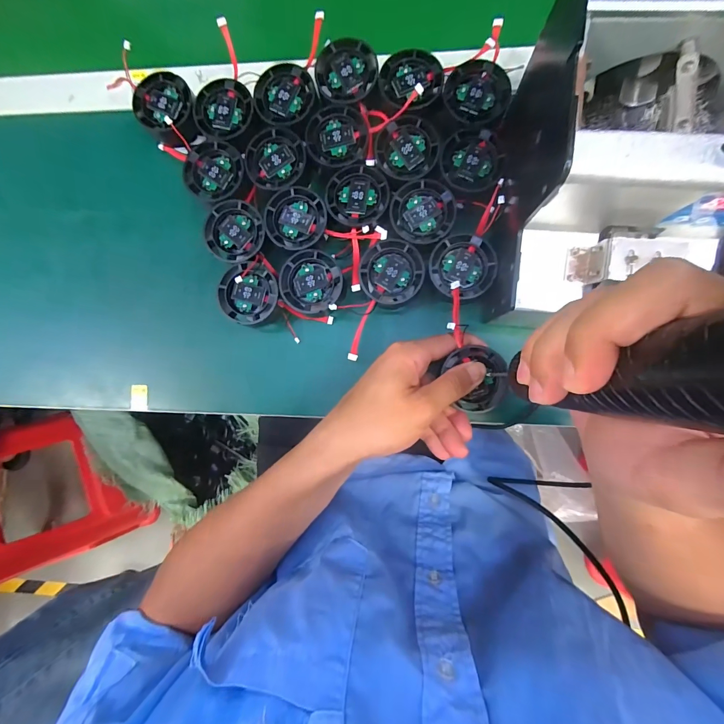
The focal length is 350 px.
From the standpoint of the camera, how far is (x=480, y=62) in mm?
285

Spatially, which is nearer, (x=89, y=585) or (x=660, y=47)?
(x=660, y=47)

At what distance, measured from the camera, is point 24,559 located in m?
0.819

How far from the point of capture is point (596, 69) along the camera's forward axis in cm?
20.5

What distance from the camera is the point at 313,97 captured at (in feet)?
0.975

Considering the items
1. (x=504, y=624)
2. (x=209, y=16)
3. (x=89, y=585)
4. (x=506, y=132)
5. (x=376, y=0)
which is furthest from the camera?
(x=376, y=0)

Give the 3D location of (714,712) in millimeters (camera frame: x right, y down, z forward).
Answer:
(191, 190, 191)

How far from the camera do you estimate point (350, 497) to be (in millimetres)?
356

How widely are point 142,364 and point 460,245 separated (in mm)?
322

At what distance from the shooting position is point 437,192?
0.288 m

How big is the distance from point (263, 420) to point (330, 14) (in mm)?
2143

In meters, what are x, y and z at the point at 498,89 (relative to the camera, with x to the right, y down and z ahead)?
(0.111, -0.222, 0.286)

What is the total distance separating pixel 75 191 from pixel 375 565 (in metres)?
0.453

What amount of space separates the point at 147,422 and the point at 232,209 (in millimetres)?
701

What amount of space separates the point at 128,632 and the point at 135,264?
12.38 inches

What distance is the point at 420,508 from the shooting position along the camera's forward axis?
13.86 inches

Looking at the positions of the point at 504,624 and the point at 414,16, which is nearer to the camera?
the point at 504,624

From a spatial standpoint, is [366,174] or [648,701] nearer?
[648,701]

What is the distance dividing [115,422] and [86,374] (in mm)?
483

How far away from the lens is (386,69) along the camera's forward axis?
0.291 metres

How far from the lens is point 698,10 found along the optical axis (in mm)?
174

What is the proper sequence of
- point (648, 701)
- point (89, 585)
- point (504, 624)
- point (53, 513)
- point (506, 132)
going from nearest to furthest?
1. point (648, 701)
2. point (504, 624)
3. point (506, 132)
4. point (89, 585)
5. point (53, 513)

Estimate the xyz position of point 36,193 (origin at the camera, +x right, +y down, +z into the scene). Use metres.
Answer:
(-0.331, -0.171, 0.358)
